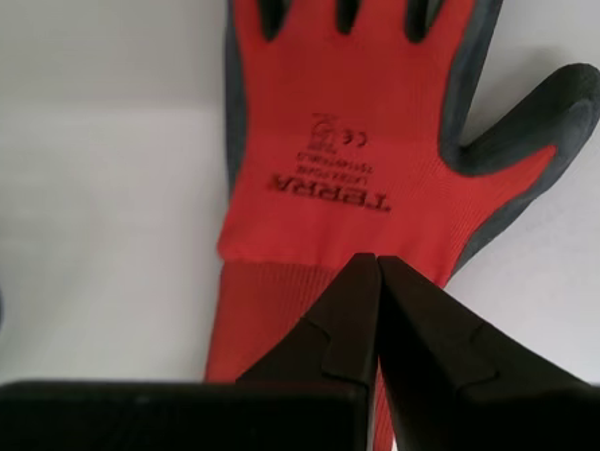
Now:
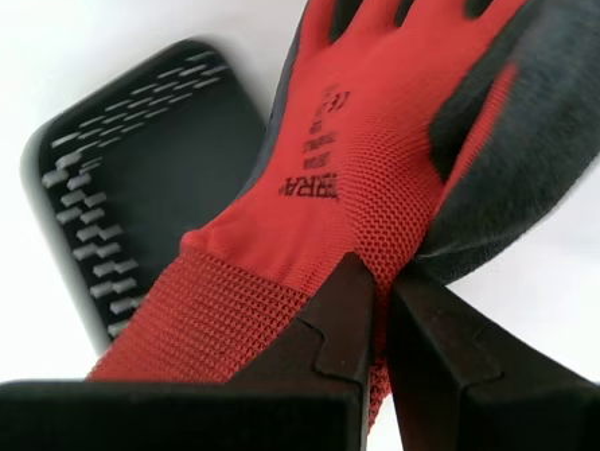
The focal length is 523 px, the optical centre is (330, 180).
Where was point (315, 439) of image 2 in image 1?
on the gripper
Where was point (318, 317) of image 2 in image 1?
on the gripper
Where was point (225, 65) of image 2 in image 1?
out of view
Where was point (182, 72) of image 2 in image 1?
out of view
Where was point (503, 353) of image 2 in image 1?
on the gripper
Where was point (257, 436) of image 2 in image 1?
on the gripper
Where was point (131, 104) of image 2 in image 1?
out of view
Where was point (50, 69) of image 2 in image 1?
out of view
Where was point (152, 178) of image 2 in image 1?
out of view
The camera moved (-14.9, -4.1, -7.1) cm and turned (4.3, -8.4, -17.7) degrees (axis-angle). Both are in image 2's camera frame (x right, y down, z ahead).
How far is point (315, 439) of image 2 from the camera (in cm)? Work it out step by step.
Match in image 1: it moves with the camera, so can't triangulate
Depth ≈ 3.5 cm
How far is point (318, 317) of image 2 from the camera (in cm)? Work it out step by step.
Match in image 1: it moves with the camera, so can't triangulate
Depth ≈ 7.4 cm
